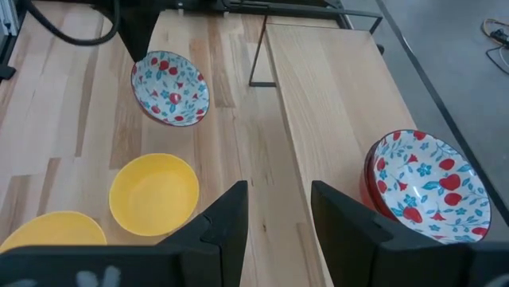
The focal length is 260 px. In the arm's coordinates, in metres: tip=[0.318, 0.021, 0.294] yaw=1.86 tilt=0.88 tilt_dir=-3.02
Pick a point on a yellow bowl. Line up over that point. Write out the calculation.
Yellow bowl: at (154, 190)
Going straight down, the gripper lands at: (219, 257)
Gap right in the picture: about -0.106 m
Gap up in the picture: about 0.093 m
Picture right, in the arm's axes = (cos(yaw), sin(yaw)) = (cos(1.86), sin(1.86)) = (-0.285, 0.958)
Picture up, in the arm's axes = (-sin(yaw), cos(yaw)) = (-0.958, -0.285)
Move = gap right * picture right + gap up * picture up = -0.106 * (-0.285, 0.958) + 0.093 * (-0.958, -0.285) = (-0.059, -0.128) m
Target = tip + move = (0.318, 0.021) + (-0.059, -0.128) = (0.259, -0.107) m
Length of the move = sqrt((-0.059)^2 + (-0.128)^2) = 0.141 m
Lined up before moving (within 0.02 m)? 0.141 >= 0.02, so no
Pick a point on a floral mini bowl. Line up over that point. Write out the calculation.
Floral mini bowl: at (430, 187)
Going straight down, the gripper lands at: (219, 257)
Gap right in the picture: about 0.214 m
Gap up in the picture: about 0.059 m
Picture right, in the arm's axes = (cos(yaw), sin(yaw)) = (cos(1.86), sin(1.86)) = (-0.285, 0.958)
Picture up, in the arm's axes = (-sin(yaw), cos(yaw)) = (-0.958, -0.285)
Move = gap right * picture right + gap up * picture up = 0.214 * (-0.285, 0.958) + 0.059 * (-0.958, -0.285) = (-0.118, 0.188) m
Target = tip + move = (0.318, 0.021) + (-0.118, 0.188) = (0.200, 0.209) m
Length of the move = sqrt((-0.118)^2 + 0.188^2) = 0.222 m
Lined up before moving (within 0.02 m)? 0.222 >= 0.02, so no
